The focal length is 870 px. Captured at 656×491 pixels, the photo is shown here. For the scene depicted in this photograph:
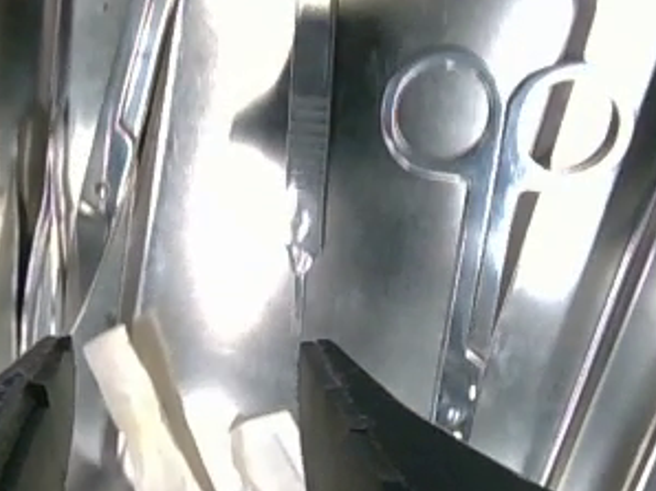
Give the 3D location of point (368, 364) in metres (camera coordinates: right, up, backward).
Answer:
(0.010, -0.030, -0.226)

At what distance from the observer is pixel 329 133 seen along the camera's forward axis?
0.670 feet

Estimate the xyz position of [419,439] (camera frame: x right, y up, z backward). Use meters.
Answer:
(0.010, -0.022, -0.100)

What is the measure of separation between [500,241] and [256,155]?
0.200ft

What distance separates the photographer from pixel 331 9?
7.61 inches

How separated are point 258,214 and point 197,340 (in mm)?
40

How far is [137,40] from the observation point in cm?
20.0

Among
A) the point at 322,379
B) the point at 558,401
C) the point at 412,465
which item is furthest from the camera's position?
the point at 558,401

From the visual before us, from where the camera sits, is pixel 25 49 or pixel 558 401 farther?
pixel 558 401

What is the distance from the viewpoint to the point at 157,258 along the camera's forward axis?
0.724ft

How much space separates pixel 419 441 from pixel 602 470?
0.447ft

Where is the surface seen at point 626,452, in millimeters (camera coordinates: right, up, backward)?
(67, -47, -208)

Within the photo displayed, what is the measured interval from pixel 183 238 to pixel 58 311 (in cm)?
4.2

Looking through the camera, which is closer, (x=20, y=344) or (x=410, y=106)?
(x=410, y=106)

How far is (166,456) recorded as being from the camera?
240 mm

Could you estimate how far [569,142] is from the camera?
199 mm

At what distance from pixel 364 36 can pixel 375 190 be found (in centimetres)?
3.6

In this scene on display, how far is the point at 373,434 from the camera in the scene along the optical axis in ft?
0.33

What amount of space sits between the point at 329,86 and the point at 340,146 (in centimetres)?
1.4

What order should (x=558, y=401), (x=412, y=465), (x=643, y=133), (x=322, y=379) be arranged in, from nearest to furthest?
(x=412, y=465)
(x=322, y=379)
(x=643, y=133)
(x=558, y=401)

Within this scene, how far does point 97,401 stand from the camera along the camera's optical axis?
240mm

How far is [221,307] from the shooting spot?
0.22m

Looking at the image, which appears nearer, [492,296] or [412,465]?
[412,465]
